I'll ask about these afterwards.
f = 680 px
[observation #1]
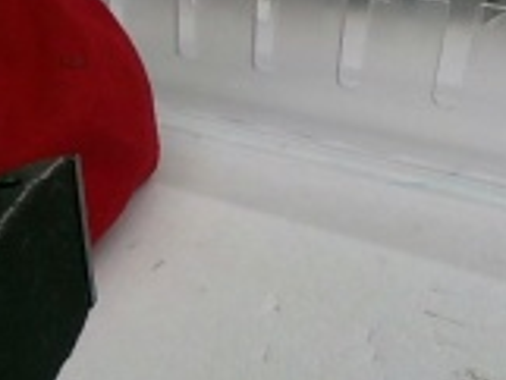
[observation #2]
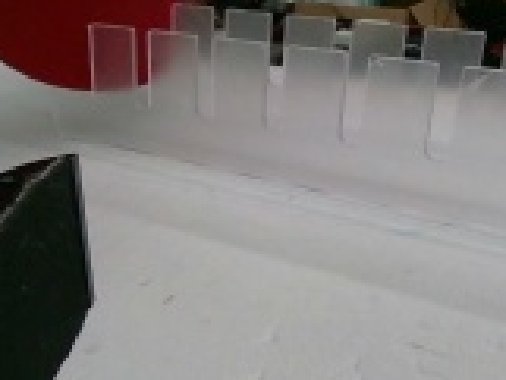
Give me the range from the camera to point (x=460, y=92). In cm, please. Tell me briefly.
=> Measured from the camera, point (x=460, y=92) is 24.9 cm away.
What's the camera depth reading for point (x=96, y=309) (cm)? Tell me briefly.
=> The photo places point (x=96, y=309) at a depth of 23.5 cm.
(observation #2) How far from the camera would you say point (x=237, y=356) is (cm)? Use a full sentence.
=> Seen from the camera, point (x=237, y=356) lies at a depth of 20.8 cm.
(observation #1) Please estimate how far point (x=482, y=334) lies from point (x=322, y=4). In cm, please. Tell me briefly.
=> Going straight from point (x=482, y=334) to point (x=322, y=4) covers 13.3 cm.
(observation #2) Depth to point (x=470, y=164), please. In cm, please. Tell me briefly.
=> The camera sees point (x=470, y=164) at a depth of 25.7 cm.
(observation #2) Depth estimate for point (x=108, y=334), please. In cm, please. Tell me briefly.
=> Measured from the camera, point (x=108, y=334) is 22.2 cm away.
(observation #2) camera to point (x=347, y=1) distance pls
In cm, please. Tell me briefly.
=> The camera sees point (x=347, y=1) at a depth of 268.4 cm.
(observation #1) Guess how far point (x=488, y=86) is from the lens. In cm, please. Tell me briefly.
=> Along the camera's viewing axis, point (x=488, y=86) is 23.1 cm out.
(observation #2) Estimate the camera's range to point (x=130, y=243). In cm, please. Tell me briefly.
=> Looking through the camera, point (x=130, y=243) is about 27.6 cm away.
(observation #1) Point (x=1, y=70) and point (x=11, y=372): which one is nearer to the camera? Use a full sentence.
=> Between point (x=1, y=70) and point (x=11, y=372), the lens is nearest to point (x=11, y=372).
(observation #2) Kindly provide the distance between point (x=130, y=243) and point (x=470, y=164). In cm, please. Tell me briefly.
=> Going straight from point (x=130, y=243) to point (x=470, y=164) covers 13.6 cm.
